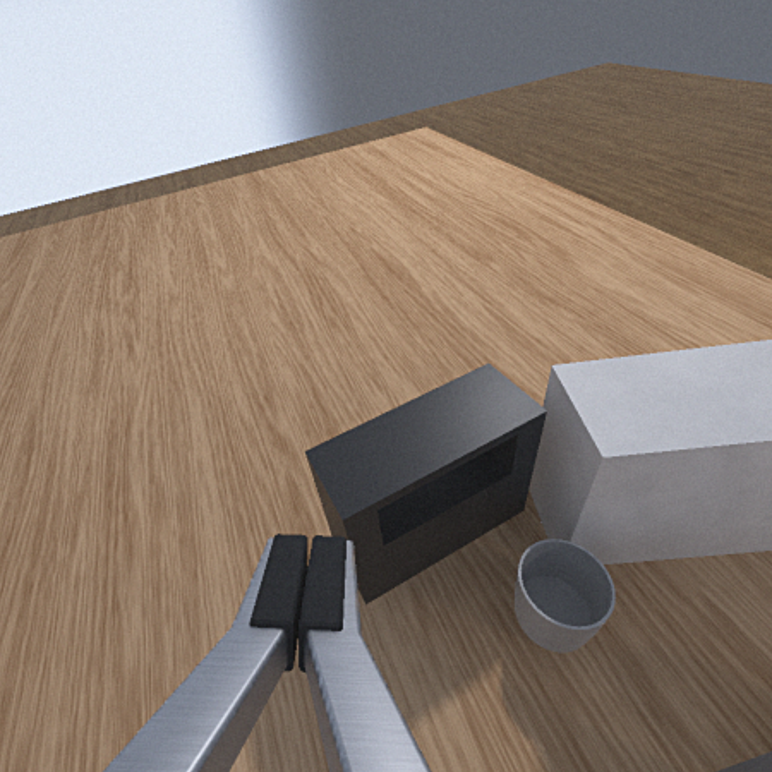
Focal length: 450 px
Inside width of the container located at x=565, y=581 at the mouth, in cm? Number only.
4.3
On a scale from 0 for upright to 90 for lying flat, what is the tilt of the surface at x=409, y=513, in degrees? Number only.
90
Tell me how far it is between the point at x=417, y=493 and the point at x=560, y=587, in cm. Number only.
10.3
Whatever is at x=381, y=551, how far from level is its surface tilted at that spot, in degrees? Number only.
89
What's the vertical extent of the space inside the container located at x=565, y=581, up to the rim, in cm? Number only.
4.0
